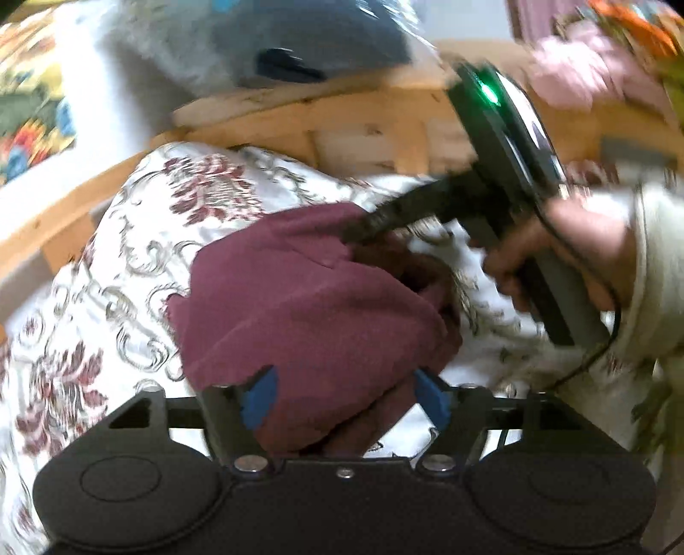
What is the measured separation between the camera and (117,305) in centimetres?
32.0

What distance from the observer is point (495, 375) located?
0.224 meters

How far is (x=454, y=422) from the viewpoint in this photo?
0.249 feet

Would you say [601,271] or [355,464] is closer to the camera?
[355,464]

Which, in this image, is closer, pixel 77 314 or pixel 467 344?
pixel 467 344

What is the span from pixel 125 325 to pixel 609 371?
498 millimetres

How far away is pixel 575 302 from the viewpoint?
15.7cm

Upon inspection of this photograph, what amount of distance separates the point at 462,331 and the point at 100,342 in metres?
0.376

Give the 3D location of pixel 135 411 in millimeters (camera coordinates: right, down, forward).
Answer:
(-64, 36, 77)

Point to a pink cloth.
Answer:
(589, 72)

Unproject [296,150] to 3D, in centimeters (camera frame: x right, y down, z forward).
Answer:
(-8.3, -24.1, 49.3)

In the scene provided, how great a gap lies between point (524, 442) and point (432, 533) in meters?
0.035

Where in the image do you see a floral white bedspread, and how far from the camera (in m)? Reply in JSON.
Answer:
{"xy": [128, 265], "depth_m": 0.364}

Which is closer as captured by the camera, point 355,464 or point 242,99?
point 355,464

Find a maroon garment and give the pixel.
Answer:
(308, 299)

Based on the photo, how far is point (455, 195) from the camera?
165 millimetres

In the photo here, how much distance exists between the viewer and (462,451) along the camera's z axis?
0.206 feet

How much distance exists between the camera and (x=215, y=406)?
8.4 centimetres

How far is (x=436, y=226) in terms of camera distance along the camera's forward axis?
0.980 ft

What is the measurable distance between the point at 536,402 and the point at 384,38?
0.381 metres
